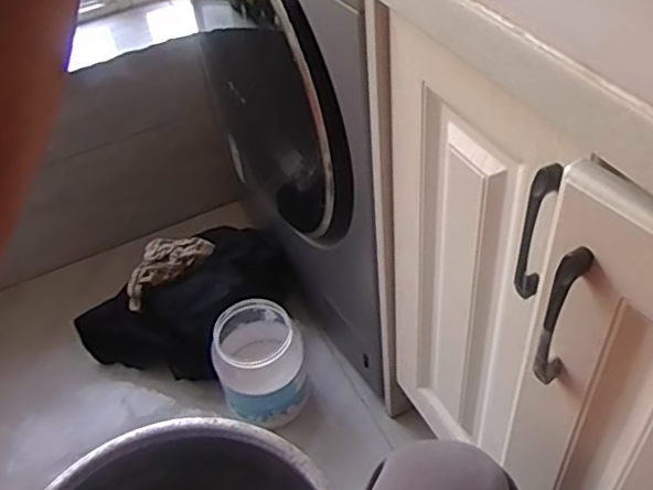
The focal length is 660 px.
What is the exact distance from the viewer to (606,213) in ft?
1.24

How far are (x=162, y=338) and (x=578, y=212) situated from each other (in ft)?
2.76

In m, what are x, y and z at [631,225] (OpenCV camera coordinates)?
(0.169, -0.011, 0.365)

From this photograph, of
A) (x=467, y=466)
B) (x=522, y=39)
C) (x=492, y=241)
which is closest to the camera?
(x=522, y=39)

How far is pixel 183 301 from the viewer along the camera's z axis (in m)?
1.08

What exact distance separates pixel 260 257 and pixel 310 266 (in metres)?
0.09

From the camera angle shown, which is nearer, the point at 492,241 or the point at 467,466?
the point at 467,466

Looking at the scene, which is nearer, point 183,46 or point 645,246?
point 645,246

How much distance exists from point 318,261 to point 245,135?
35.1 cm

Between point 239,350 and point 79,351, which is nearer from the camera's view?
point 239,350

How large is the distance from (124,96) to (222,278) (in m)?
0.40

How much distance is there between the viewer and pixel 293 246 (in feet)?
3.72

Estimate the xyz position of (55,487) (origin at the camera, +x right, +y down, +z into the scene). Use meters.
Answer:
(-0.358, 0.320, 0.871)

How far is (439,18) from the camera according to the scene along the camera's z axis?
464 millimetres

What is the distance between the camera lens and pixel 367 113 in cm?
69.4

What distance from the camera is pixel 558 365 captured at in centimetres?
47.8

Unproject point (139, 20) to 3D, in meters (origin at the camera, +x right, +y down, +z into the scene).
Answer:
(-0.344, -0.413, 1.212)

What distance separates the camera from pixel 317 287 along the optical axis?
1118 mm

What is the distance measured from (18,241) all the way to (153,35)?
18.62 inches

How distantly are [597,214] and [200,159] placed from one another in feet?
3.42

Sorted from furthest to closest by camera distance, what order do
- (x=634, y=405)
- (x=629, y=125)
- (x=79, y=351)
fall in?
(x=79, y=351), (x=634, y=405), (x=629, y=125)

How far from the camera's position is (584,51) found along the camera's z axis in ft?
1.20

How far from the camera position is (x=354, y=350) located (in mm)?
1055
